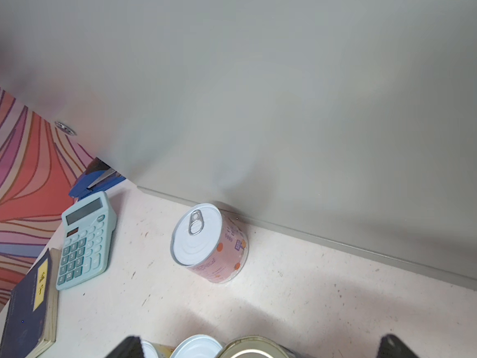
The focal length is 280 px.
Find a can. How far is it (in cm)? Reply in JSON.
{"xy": [208, 240], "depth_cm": 31.0}
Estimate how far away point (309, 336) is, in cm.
27.0
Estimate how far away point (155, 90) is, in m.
0.182
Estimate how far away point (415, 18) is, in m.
0.080
